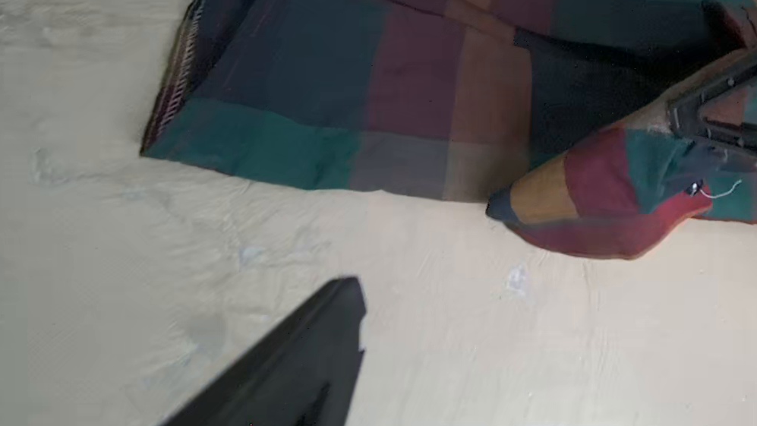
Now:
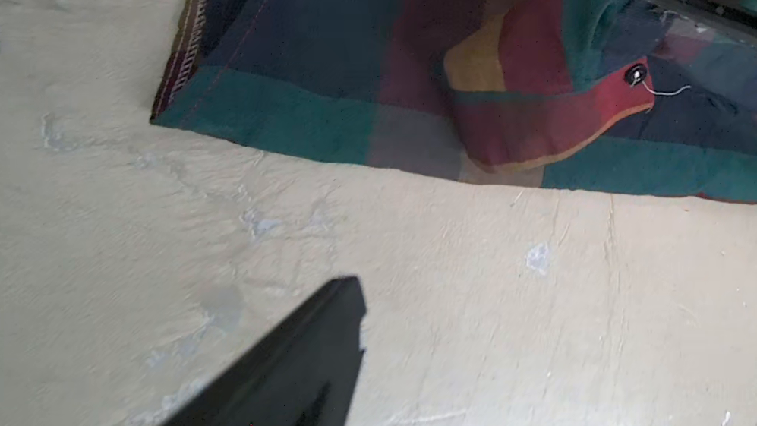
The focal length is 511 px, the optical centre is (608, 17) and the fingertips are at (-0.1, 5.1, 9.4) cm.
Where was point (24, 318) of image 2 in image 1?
[11, 350]
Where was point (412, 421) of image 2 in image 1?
out of view
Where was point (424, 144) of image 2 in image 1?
[406, 168]
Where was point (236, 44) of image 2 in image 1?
[224, 77]
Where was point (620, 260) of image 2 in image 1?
[599, 280]
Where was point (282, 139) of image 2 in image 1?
[267, 167]
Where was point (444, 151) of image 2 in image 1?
[427, 174]
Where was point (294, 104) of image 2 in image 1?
[280, 133]
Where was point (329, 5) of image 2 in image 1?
[315, 38]
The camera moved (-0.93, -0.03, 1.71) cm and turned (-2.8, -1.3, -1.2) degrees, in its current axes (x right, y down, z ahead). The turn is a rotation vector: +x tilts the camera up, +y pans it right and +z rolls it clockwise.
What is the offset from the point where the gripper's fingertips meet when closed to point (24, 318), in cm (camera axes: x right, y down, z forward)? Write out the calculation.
In image 1: (11, 350)
Lens distortion: small
With the camera's turn undone = (11, 350) rotated by (2.8, 1.3, 1.2) degrees = (48, 296)
Disparity in x = 48 - 24 = 24 px
Pixels from centre = 48 - 608 = -560 px
Depth = (focal length * move right - pixels from centre * move ahead) / disparity = (511 * (-0.93) - (-560) * 1.71) / 24 = (-475.23 - (-957.6)) / 24 = 482.37 / 24 = 20.1 cm
Right of the camera ~ -23.0 cm
Down from the camera ~ 11.2 cm
Offset = (right, down, depth) - fingertips = (-23.0, 11.2, 20.1) - (-0.1, 5.1, 9.4) = (-22.9, 6.1, 10.7) cm
Would closing now pinch that exact spot? no
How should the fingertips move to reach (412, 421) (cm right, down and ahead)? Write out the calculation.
In image 1: out of view, so can't triangulate
Estimated depth ~ 25.6 cm
Right of the camera ~ -9.8 cm
Down from the camera ~ 19.0 cm
Offset = (right, down, depth) - fingertips = (-9.8, 19.0, 25.6) - (-0.1, 5.1, 9.4) = (-9.7, 13.9, 16.2) cm
Would closing now pinch that exact spot? no
